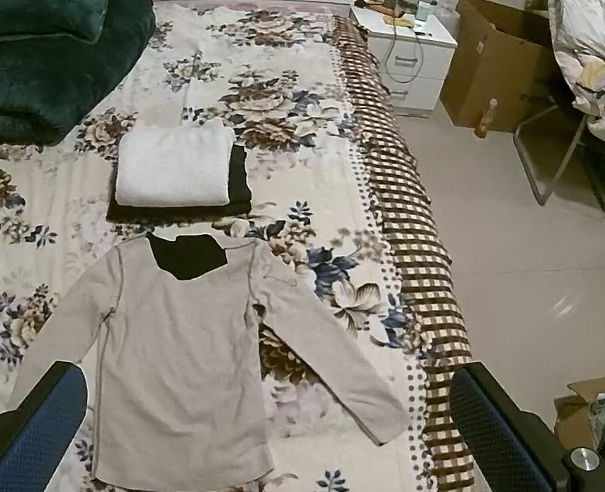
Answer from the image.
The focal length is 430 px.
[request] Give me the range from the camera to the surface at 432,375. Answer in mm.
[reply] Roughly 711 mm.
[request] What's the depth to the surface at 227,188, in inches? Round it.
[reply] Roughly 33 in.
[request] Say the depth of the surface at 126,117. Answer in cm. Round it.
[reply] Roughly 103 cm.
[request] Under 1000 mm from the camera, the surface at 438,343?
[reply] Yes.
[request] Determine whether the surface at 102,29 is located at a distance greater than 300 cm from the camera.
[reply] No.
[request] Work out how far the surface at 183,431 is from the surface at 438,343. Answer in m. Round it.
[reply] Roughly 0.47 m.
